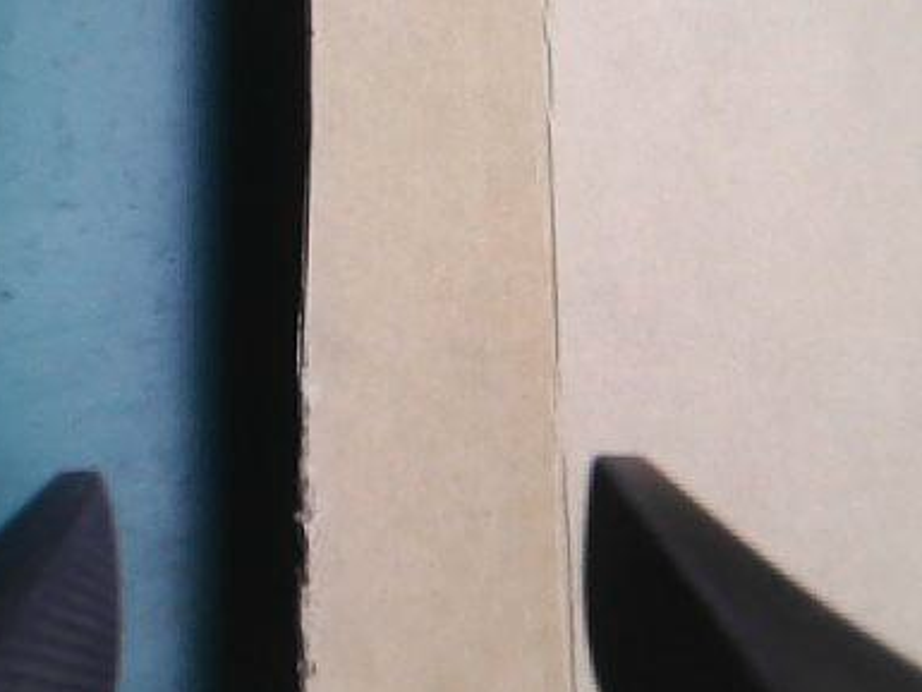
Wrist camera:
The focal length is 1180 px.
Determine if the end effector, advanced 20 inches along its pointing direction, would still be short of the box near (731, 202). Reply YES or NO.
Answer:
NO
Give me the side offset to the box near (731, 202), measured from the fingertips. In inches, please. No need to be exact.
Answer:
5 inches right
